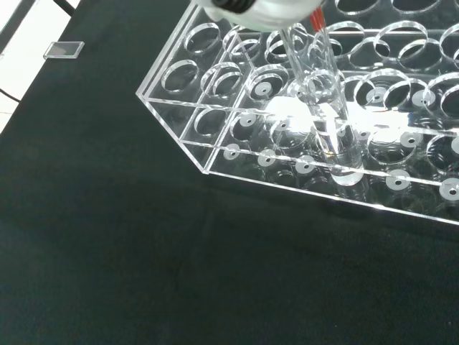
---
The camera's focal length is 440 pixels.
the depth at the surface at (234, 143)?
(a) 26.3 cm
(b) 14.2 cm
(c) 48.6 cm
a
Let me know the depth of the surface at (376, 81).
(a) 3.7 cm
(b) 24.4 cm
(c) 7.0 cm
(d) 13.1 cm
b
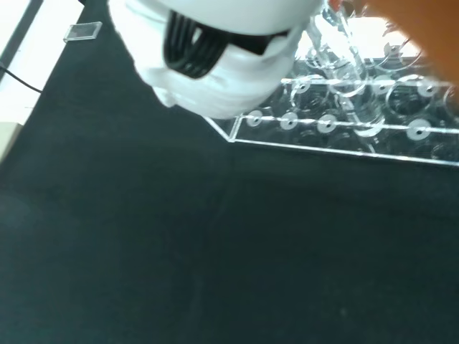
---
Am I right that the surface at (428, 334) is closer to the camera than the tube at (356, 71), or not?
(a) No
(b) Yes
b
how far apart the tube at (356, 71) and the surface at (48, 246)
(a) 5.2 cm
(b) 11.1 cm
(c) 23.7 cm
c
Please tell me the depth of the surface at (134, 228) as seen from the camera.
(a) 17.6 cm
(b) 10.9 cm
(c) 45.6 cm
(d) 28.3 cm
d
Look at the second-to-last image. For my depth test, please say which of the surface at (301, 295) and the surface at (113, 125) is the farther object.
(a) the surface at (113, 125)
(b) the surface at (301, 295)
a
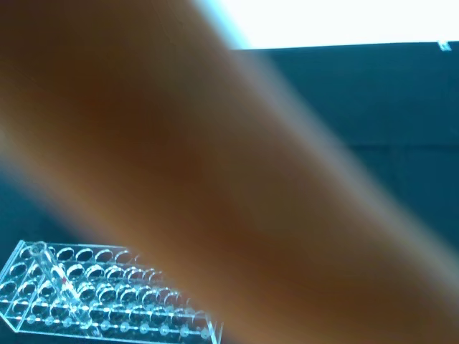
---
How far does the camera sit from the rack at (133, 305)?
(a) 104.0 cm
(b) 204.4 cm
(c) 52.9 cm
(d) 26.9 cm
c
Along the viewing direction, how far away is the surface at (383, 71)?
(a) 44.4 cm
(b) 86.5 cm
b
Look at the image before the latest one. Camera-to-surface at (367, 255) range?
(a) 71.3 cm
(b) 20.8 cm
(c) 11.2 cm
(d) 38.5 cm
b
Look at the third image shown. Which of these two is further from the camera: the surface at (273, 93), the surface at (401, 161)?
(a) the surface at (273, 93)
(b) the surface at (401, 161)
a
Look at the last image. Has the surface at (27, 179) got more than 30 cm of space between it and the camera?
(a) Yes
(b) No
a
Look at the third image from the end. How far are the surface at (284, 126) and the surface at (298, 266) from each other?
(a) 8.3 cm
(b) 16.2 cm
a
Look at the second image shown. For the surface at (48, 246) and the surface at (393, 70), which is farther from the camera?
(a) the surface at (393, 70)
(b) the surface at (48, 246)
b
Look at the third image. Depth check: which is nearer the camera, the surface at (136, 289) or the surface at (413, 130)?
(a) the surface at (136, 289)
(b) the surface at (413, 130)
a
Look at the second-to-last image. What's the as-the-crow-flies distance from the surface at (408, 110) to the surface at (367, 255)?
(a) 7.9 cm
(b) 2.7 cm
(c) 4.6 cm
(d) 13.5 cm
a
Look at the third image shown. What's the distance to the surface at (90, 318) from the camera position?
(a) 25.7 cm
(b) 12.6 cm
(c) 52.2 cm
c
